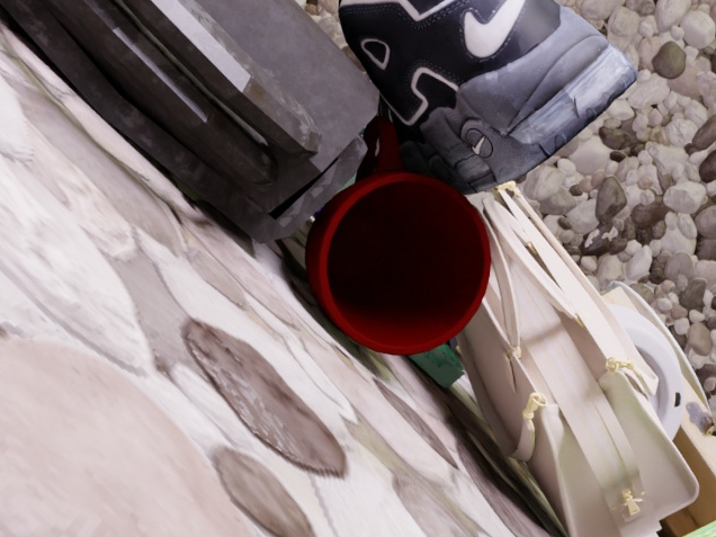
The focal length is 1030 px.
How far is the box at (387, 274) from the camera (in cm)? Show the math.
Edge pixels: (397, 170), (397, 356)
Actual span ~ 12.5 cm
Span in pixels = 356 - 170 = 186 px
Distance from the camera = focal length * actual span / span in pixels = 1030 * 12.5 / 186 = 69.2 cm
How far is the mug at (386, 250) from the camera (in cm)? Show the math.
Edge pixels: (335, 195), (465, 327)
Actual span ~ 9.4 cm
Span in pixels = sqrt((465 - 335)**2 + (327 - 195)**2) = 185 px
Distance from the camera = focal length * actual span / span in pixels = 1030 * 9.4 / 185 = 52.3 cm
